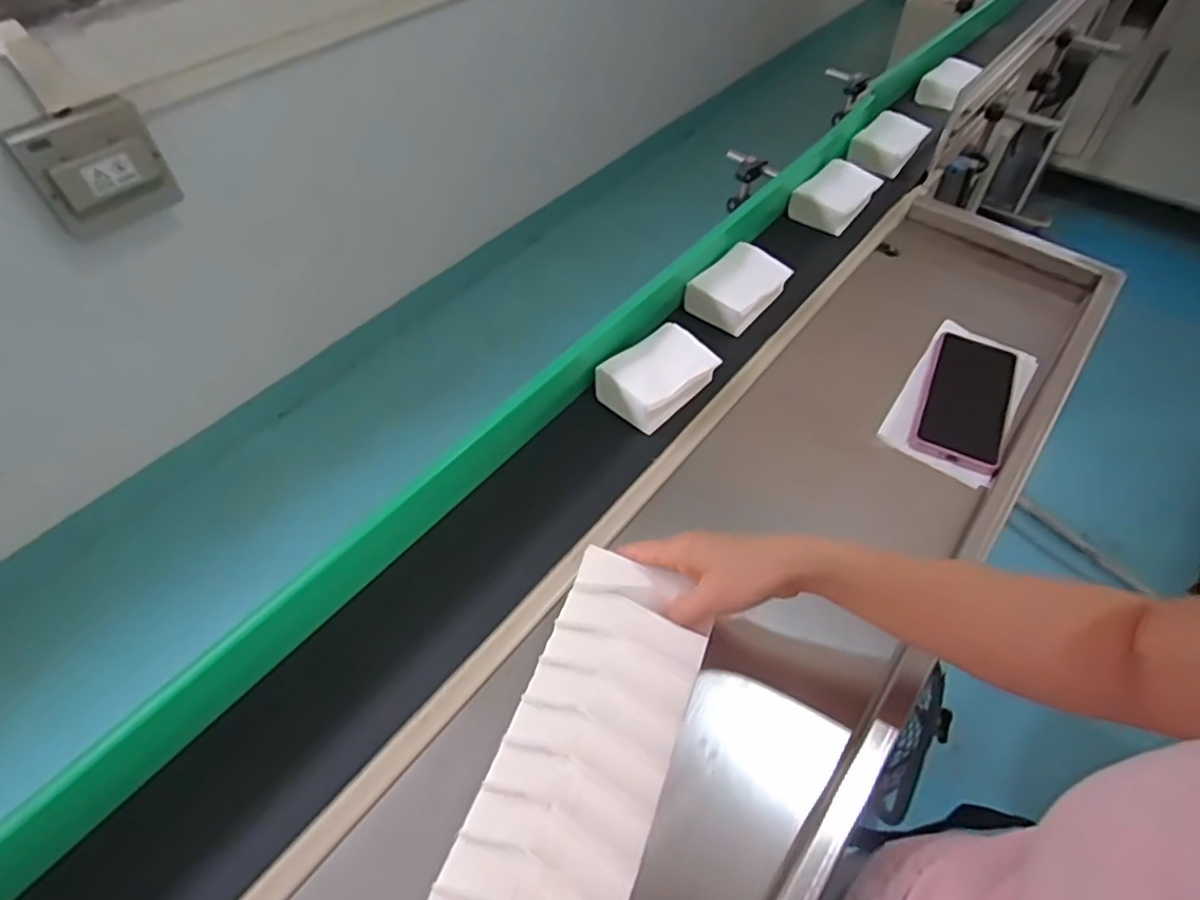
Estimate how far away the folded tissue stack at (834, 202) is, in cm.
85.3
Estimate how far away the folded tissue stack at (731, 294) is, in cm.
72.6
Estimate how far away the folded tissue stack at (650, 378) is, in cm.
64.1
